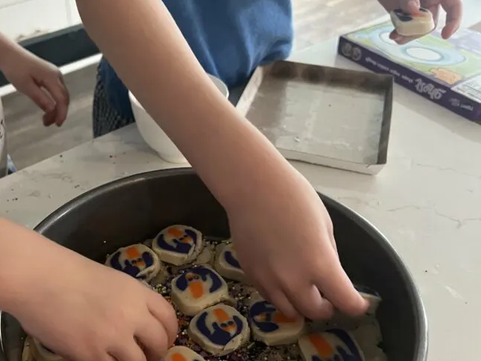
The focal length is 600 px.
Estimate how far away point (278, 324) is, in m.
0.540
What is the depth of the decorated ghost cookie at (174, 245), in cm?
61.6
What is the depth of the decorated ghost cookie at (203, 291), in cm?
56.6
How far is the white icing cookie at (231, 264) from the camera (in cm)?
60.0
